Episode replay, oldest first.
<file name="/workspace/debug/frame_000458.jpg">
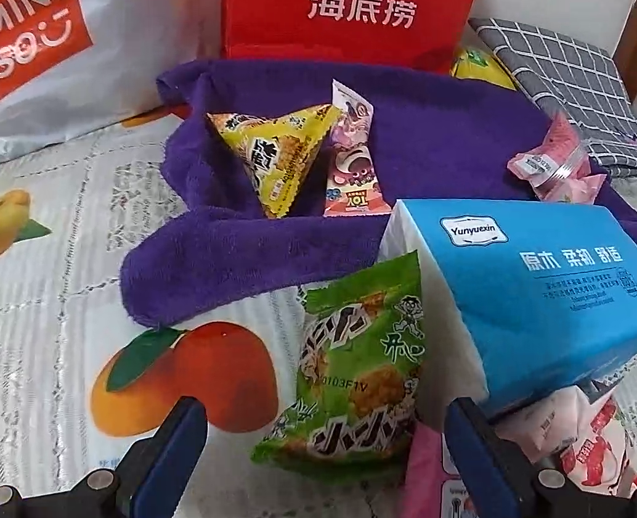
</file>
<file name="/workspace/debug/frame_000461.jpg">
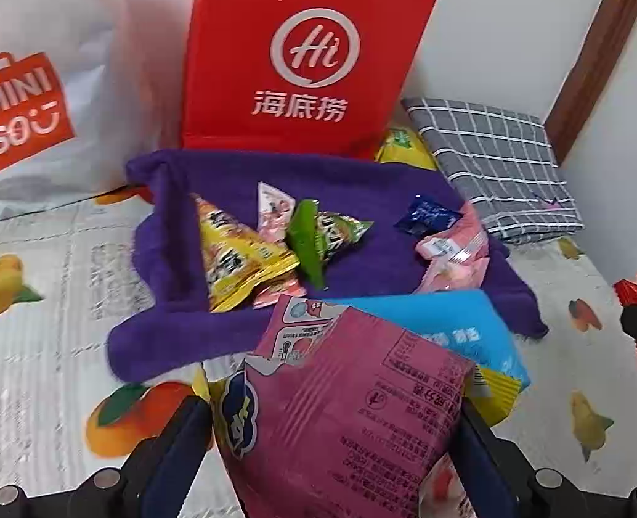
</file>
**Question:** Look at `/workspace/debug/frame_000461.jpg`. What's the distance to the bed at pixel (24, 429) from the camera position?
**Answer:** 16.3 cm

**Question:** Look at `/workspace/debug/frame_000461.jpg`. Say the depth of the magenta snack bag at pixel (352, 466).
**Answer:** 8.6 cm

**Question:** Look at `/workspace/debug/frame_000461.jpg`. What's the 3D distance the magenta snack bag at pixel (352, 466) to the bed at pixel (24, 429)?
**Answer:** 21.2 cm

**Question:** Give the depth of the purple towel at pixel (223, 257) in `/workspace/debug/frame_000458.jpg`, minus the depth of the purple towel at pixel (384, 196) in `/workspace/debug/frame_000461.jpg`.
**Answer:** -27.9 cm

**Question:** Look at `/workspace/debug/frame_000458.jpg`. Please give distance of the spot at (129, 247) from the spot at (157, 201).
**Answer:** 3.7 cm

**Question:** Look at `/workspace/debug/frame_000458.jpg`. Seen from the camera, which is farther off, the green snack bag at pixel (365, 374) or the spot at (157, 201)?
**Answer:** the spot at (157, 201)

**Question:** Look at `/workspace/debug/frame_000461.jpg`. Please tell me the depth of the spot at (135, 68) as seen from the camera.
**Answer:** 27.5 cm

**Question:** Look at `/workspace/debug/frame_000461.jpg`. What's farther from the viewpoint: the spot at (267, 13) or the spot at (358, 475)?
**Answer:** the spot at (267, 13)

